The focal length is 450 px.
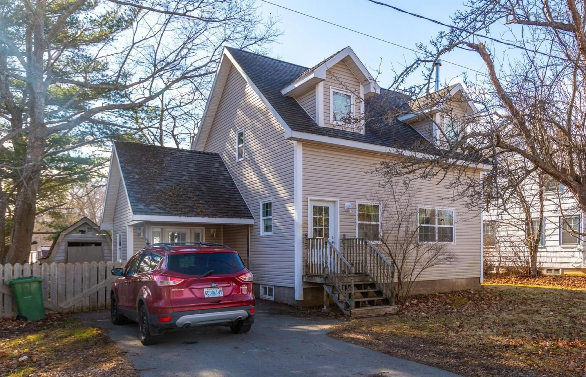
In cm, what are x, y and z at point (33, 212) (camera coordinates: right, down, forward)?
(-962, 89, 1658)

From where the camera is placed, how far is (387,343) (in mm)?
7984

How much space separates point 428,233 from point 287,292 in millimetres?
5606

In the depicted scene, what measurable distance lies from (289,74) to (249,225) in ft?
19.4

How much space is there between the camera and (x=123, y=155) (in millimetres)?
15016

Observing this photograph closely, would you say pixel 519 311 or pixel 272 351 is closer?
pixel 272 351

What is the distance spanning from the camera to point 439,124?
14.1 meters

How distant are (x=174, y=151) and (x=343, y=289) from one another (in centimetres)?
886

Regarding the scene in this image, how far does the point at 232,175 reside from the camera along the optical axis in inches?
642

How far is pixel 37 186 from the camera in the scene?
16469 mm

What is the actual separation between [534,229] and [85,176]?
22.5m

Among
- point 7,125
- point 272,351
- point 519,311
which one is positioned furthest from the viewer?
point 7,125

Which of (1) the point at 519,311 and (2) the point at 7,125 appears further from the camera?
(2) the point at 7,125

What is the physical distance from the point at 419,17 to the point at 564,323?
7.54m

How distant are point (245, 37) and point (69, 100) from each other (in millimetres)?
7811

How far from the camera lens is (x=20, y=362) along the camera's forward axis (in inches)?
271

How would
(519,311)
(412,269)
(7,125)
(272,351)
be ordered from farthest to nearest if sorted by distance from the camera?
(7,125) > (412,269) > (519,311) > (272,351)

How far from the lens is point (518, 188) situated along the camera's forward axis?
13391mm

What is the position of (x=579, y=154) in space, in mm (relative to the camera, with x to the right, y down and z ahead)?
(4942, -580, 7707)

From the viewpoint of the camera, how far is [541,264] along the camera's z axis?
22625 millimetres

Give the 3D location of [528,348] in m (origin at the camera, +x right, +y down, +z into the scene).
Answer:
(4.00, 2.71, 7.59)

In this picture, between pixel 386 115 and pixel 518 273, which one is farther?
pixel 518 273

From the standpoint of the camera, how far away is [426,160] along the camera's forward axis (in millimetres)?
8273
